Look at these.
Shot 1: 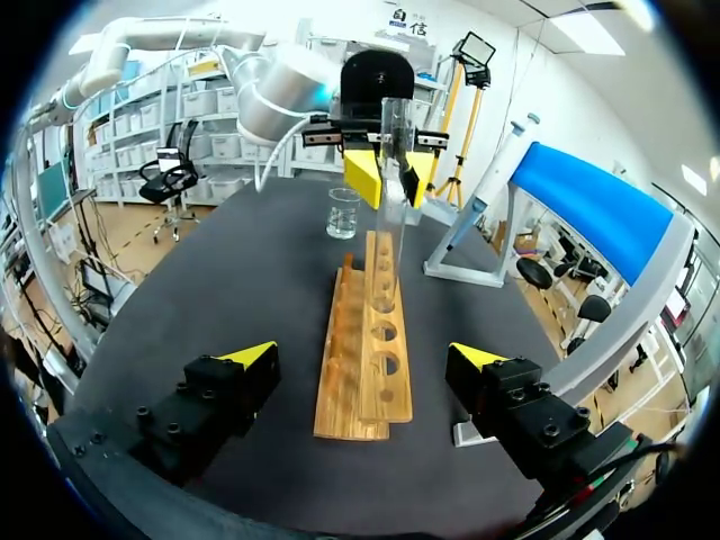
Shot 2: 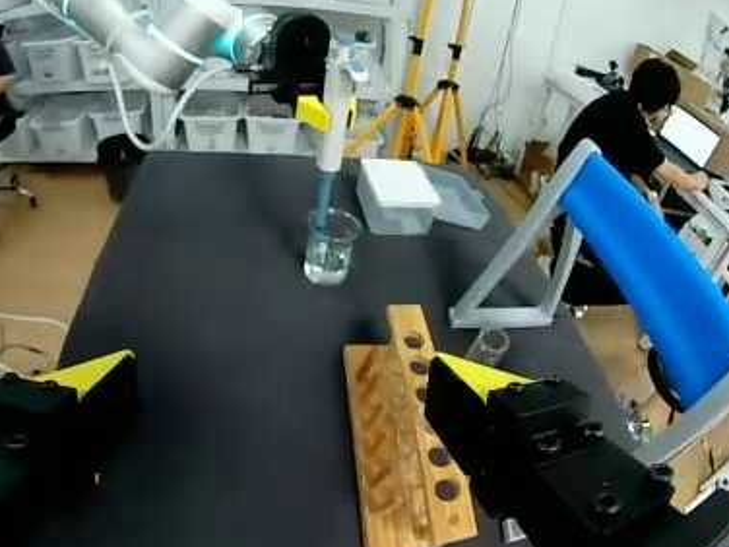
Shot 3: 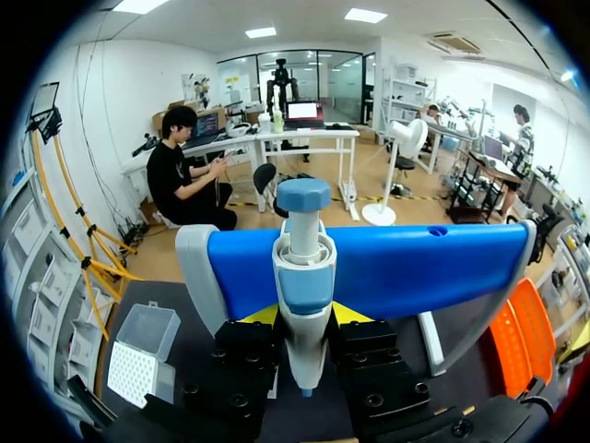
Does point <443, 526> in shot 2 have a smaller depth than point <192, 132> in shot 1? Yes.
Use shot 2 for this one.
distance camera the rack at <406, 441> About 0.32 metres.
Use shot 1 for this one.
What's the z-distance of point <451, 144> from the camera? About 2.03 metres.
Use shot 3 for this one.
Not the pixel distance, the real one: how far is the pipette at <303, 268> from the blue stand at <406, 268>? About 0.07 metres.
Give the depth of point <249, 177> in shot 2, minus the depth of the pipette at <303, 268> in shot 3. 0.63 metres.
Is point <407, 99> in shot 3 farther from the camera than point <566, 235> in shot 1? Yes.
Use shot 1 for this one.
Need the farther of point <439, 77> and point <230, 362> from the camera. Point <439, 77>.
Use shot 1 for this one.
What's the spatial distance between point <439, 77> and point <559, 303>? About 2.44 metres.
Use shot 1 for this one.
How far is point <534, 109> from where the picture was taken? About 1.70 metres.
